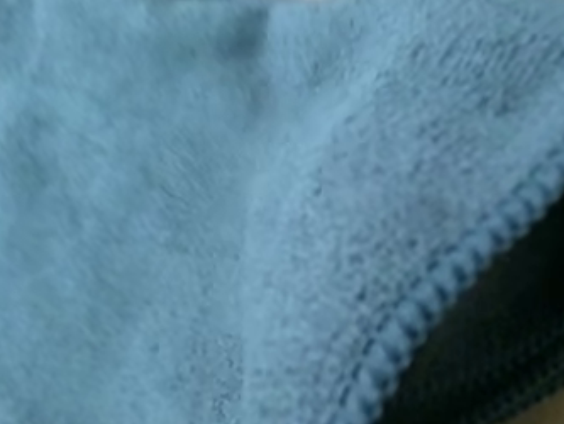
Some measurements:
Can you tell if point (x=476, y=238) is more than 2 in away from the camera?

yes

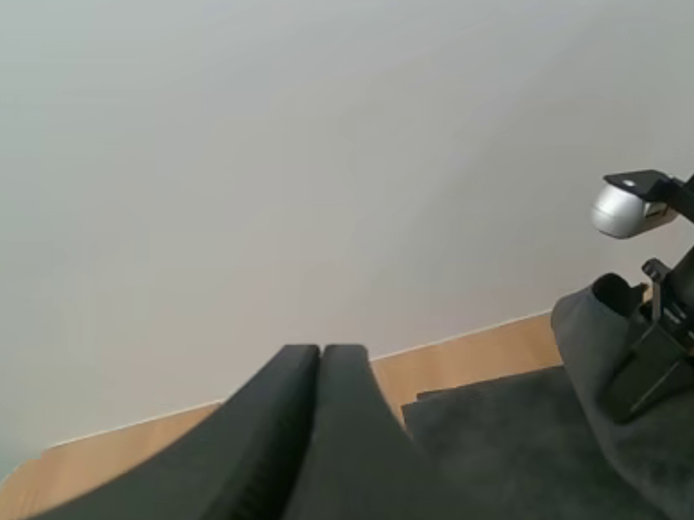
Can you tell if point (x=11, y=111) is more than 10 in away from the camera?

yes

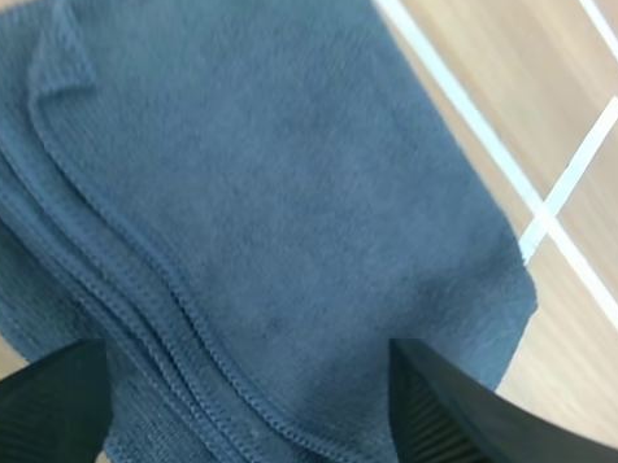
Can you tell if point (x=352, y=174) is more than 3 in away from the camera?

yes

